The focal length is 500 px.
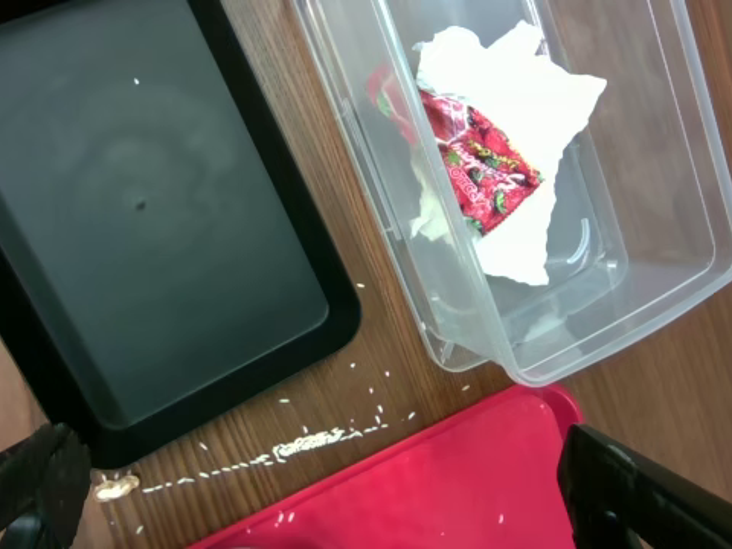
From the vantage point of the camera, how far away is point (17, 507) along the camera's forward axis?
7.1 cm

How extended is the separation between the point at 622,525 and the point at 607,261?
0.368 m

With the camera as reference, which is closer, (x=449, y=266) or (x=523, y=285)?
(x=449, y=266)

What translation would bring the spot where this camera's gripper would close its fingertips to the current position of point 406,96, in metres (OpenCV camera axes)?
(0.029, -0.121, 0.152)

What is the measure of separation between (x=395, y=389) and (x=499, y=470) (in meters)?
0.111

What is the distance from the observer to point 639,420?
44.4 centimetres

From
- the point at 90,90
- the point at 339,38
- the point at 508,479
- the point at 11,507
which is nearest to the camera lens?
the point at 11,507

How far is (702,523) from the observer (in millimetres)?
64

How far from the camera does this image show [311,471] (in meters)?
0.344

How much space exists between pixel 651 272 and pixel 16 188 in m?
0.423

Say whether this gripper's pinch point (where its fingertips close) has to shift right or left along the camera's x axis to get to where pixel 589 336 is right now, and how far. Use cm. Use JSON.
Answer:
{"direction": "right", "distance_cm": 14.1}

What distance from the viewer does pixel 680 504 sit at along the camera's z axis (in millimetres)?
68

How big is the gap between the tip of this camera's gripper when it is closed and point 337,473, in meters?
0.277

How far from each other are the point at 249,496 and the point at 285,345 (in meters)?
0.106

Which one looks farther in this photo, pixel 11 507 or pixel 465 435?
pixel 465 435

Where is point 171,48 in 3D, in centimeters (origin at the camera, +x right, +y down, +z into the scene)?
(-12.3, -14.3, 30.2)

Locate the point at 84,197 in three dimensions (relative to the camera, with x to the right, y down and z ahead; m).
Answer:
(-0.172, -0.047, 0.288)

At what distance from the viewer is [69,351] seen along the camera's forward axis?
288mm

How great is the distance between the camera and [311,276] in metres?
0.339

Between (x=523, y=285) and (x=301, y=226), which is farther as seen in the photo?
(x=523, y=285)

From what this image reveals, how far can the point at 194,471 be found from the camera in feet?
1.039

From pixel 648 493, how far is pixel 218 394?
285 mm

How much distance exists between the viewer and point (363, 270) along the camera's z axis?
0.353 meters

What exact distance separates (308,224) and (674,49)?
0.252 metres

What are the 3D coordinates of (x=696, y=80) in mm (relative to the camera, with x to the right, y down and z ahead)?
(201, -119, 318)

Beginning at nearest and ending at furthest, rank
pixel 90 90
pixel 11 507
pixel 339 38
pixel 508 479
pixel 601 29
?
pixel 11 507, pixel 90 90, pixel 339 38, pixel 601 29, pixel 508 479

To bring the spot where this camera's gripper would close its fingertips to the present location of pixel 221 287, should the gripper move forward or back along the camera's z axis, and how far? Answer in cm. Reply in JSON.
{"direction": "forward", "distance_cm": 22.4}
